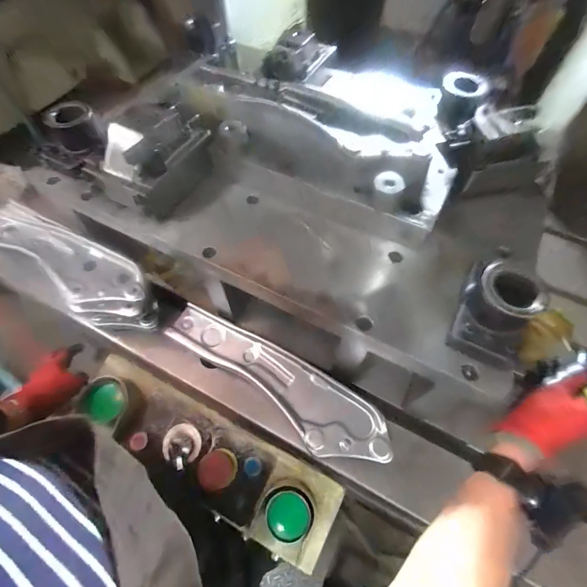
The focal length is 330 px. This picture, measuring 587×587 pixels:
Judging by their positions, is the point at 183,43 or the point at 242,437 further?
the point at 183,43

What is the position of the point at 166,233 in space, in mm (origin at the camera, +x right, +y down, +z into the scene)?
(-196, -93, 514)

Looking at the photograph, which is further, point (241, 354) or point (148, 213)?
point (241, 354)

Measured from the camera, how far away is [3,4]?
1430 mm

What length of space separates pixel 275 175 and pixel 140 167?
0.193 metres

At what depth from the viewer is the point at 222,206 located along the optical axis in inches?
21.28

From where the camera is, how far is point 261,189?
1.745 ft

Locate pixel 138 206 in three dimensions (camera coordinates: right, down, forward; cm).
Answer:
(-23.2, -13.0, 49.5)

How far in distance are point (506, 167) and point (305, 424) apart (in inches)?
19.79

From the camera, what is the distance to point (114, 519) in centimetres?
24.8

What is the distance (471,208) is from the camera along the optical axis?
0.538 m

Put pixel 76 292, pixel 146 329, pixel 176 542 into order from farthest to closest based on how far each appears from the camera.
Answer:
1. pixel 146 329
2. pixel 76 292
3. pixel 176 542

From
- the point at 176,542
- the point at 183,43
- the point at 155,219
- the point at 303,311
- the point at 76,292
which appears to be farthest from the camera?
the point at 183,43

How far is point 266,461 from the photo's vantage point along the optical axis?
0.568 meters

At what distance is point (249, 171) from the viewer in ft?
1.712

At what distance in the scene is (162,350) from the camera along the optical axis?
65.6 centimetres

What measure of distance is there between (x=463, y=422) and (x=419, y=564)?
28.2cm

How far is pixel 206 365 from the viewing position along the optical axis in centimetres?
63.5

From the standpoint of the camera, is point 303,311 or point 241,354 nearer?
point 303,311

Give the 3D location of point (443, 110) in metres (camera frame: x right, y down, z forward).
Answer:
(0.274, -0.334, 0.609)

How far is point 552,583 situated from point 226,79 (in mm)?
999

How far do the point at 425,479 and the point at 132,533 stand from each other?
440 mm

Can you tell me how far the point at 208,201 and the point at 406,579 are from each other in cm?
53.2
